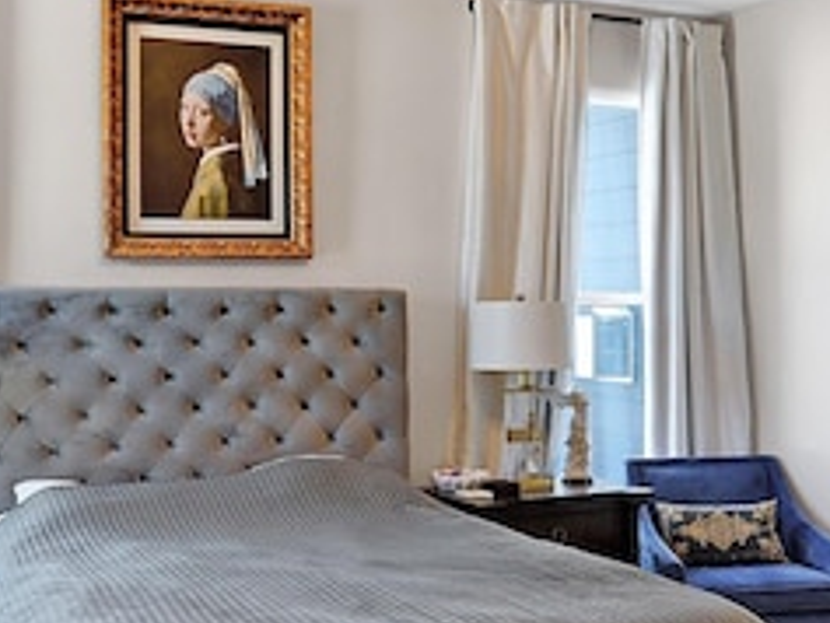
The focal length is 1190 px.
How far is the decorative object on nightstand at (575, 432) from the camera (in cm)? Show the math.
Opposite edges: (577, 390), (577, 487)
Physical size ~ 37.7 cm
Size in the image = 487 - 390 = 97 px
Distance from the camera = focal length * physical size / size in the image = 1190 * 37.7 / 97 = 462.5 cm
